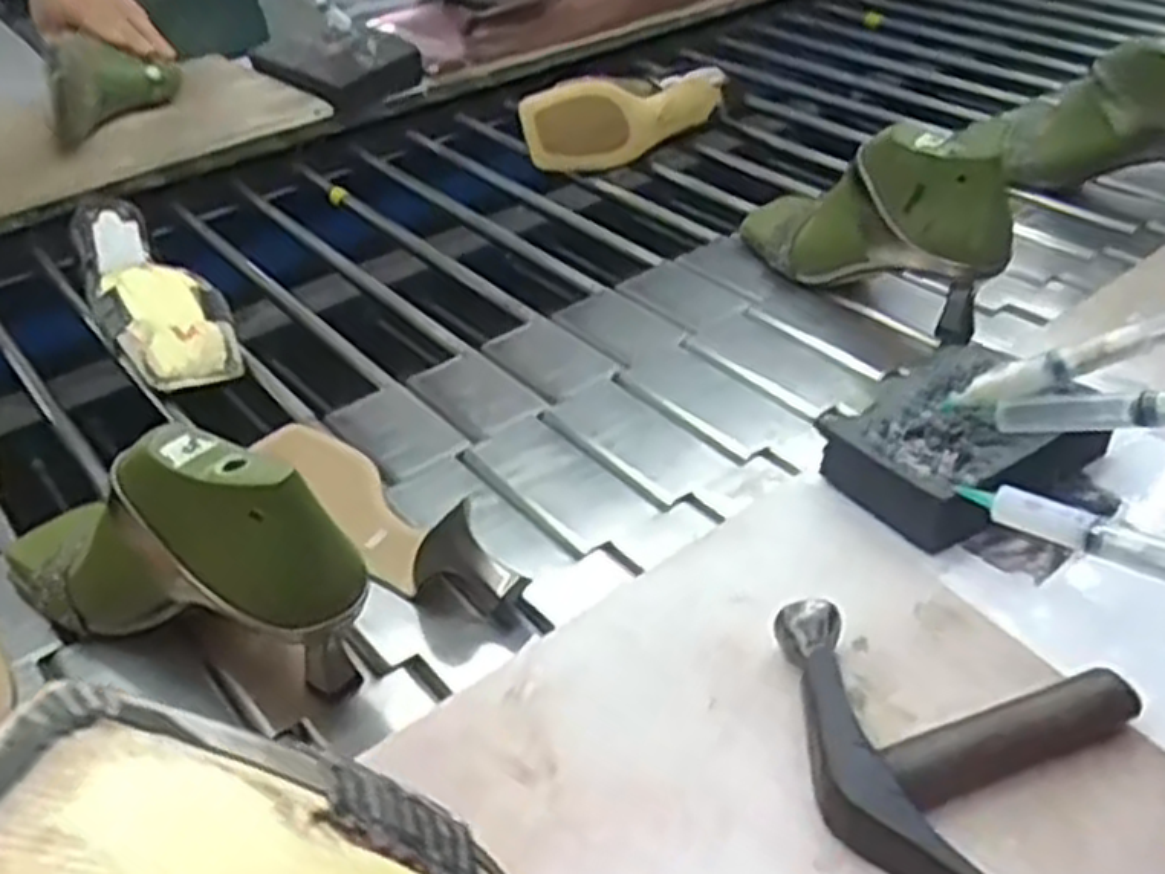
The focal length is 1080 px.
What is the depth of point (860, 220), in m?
0.74
